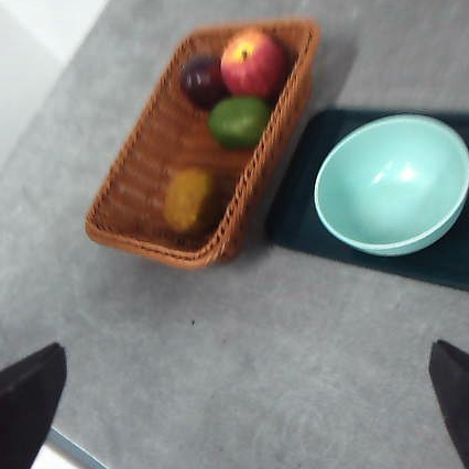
quick one: does the red apple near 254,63 move right or left to get to the bowl near 391,185?
right
Without moving the gripper, would the green fruit near 237,121 need to be moved left to get in line with it? Reply YES or NO.
NO
Is the gripper's fingertip position past the bowl near 391,185 after moving 9 inches forward? Reply YES or NO.
NO
quick one: in the image, would the red apple go down or up to get to the bowl near 391,185?
down
